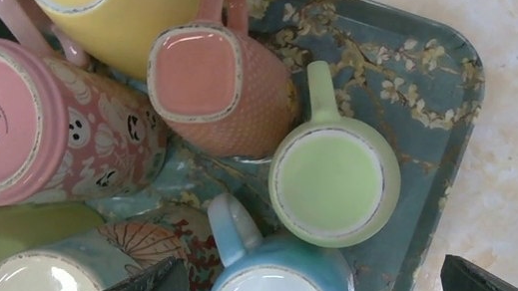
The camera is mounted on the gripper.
In the camera's image, would moving the green mug near (x=334, y=175) straight to the right head it toward the salmon mug near (x=223, y=94)? -> no
The arm nudges the yellow mug near (x=111, y=2) directly toward the salmon mug near (x=223, y=94). In which image direction does the yellow mug near (x=111, y=2) move, right or left? -> right
Rotate this image 180 degrees: would the salmon mug near (x=223, y=94) then appear higher than the handle near (x=238, y=235)? -> no
Which side edge of the image does the handle near (x=238, y=235) fail to be nearer to than the yellow mug near (x=111, y=2), left or right? -> left
